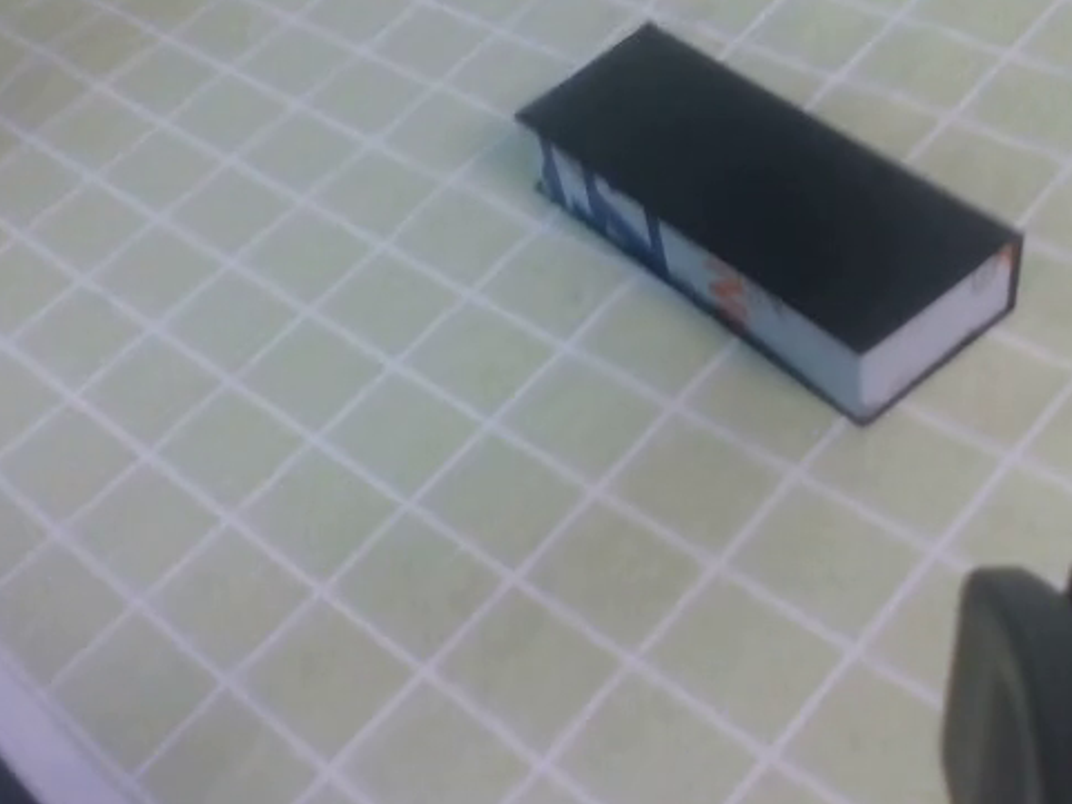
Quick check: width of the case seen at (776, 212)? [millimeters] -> 74
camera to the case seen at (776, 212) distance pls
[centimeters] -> 43.8
